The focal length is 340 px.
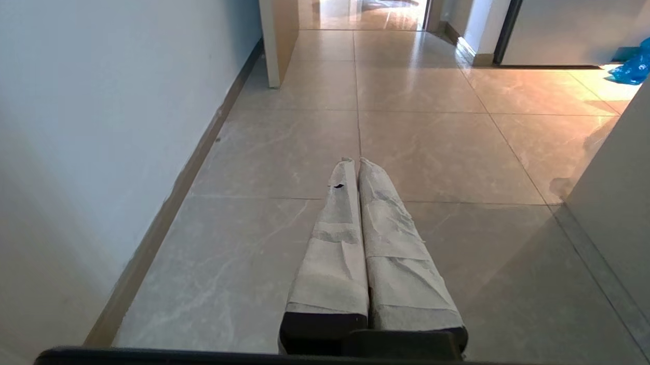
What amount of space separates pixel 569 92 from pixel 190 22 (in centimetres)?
181.6

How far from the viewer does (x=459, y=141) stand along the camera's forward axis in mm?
1392

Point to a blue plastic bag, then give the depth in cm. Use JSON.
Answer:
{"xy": [635, 66], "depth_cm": 186.2}

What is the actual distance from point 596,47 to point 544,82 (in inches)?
15.44

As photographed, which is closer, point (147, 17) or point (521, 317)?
point (521, 317)

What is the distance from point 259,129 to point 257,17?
1016mm

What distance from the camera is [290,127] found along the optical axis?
1.469 metres

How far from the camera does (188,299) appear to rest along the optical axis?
2.759 feet

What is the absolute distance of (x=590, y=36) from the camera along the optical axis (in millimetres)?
1854

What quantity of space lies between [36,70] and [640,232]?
1.337 meters

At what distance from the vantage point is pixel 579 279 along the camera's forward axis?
89.2 cm

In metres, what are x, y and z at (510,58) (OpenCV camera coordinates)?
(1.055, -0.706, 1.935)

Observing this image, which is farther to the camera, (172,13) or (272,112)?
(272,112)

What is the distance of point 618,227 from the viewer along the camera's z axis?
2.952 feet

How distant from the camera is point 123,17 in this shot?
801 millimetres

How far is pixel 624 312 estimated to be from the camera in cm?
81.9

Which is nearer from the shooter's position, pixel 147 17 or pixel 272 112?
pixel 147 17

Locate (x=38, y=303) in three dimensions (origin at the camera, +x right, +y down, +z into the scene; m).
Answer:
(-0.506, 0.214, 0.590)
